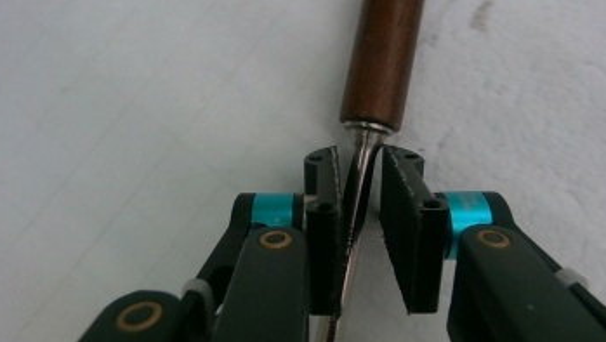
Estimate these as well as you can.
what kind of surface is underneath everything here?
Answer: a plain whitish surface
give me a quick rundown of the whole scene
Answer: A black gripper with teal bands reaches in from the bottom, with its two jaws on either side of a thin metal shaft. The shaft belongs to a tool with a brown, wood-like handle pointing towards the top. The background is pale and mostly bare, with a rougher texture on the right.
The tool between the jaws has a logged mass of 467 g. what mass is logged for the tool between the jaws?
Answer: 467 g
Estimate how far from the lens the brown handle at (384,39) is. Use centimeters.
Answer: 8.9 cm
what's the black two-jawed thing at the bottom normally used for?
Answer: gripping and holding objects
